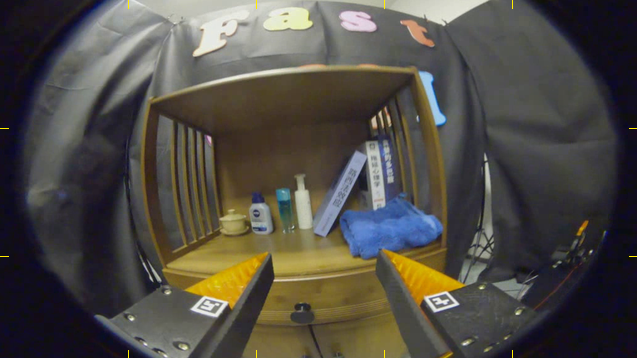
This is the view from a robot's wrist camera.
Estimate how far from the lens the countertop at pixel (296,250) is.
About 15.8 in.
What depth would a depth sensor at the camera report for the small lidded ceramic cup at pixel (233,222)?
About 21.7 in.
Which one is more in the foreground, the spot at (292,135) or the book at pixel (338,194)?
The book at pixel (338,194).
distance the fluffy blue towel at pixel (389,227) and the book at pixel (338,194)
About 7.7 in.
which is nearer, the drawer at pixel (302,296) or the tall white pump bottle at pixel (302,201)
The drawer.
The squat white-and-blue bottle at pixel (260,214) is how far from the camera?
About 22.4 in.
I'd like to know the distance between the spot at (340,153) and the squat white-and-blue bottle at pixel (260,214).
About 13.5 in.
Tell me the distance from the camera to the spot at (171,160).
About 15.5 in.
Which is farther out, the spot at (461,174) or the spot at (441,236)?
The spot at (461,174).
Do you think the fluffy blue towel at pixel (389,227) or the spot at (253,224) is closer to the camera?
The fluffy blue towel at pixel (389,227).
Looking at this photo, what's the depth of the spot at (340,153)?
About 26.6 in.
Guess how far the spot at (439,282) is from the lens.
About 3.2 in.
